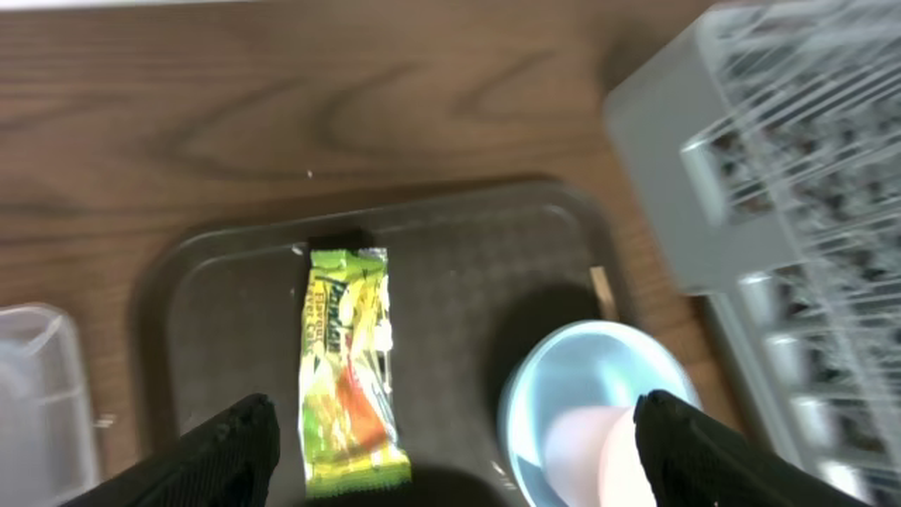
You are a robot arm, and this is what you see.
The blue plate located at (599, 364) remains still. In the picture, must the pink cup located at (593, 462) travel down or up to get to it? up
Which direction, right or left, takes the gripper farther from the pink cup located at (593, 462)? left
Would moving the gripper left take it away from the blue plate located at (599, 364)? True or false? true
